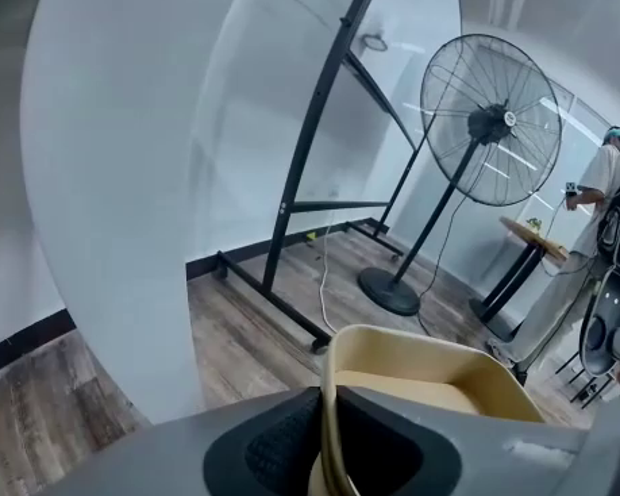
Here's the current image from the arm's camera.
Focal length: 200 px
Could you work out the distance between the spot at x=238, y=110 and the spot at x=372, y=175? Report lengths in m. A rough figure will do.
It comes to 1.36 m.

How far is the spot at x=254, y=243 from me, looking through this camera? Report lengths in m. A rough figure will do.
0.98 m, roughly.

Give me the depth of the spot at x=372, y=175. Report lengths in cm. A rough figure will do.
It's roughly 172 cm from the lens.

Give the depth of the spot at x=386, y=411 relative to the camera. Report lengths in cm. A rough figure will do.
Roughly 6 cm from the viewpoint.

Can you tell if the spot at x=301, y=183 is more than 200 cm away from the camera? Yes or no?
no

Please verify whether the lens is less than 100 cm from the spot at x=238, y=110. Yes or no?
yes

